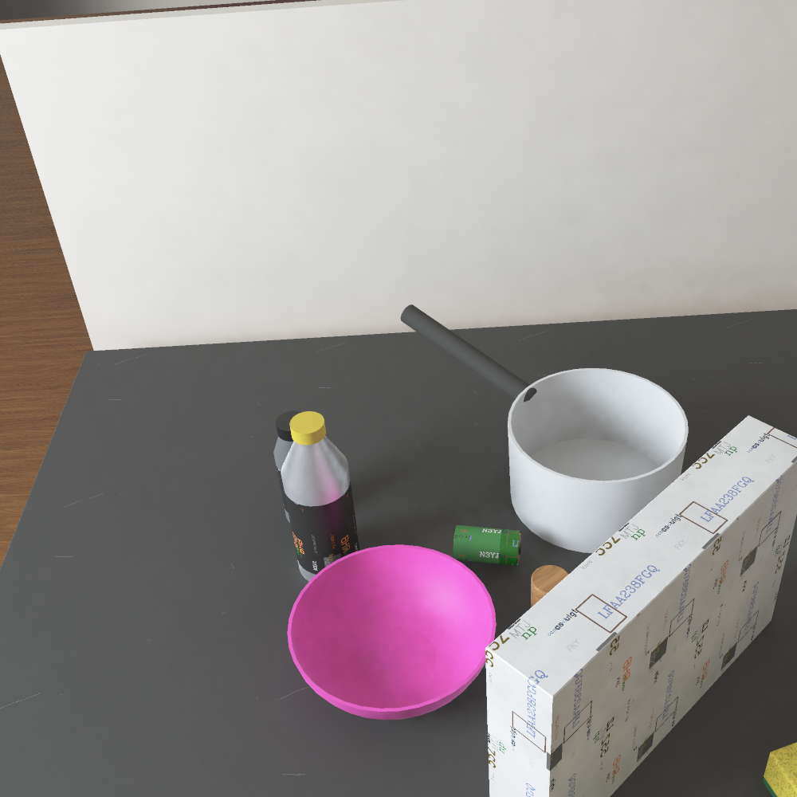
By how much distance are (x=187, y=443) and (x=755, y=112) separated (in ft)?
2.432

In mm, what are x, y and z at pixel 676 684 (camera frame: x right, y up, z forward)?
(213, -219, 792)

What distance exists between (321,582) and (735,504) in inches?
14.54

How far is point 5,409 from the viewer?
261.5 centimetres

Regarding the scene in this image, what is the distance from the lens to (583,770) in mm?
722

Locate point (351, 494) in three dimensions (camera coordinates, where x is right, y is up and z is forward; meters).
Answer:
(-0.043, -0.087, 0.940)

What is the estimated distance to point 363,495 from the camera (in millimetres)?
1072

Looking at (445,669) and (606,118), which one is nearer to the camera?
(445,669)

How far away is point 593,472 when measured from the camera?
106.9 cm

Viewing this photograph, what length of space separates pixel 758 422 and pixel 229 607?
0.499m

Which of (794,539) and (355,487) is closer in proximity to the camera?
(794,539)

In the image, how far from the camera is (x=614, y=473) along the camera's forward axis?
41.96 inches

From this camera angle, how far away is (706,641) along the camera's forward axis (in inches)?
31.52

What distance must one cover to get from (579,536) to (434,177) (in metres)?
0.478

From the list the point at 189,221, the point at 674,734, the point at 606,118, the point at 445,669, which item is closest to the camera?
the point at 674,734

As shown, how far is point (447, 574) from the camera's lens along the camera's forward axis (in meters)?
0.929

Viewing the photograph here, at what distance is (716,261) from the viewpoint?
1.292 m
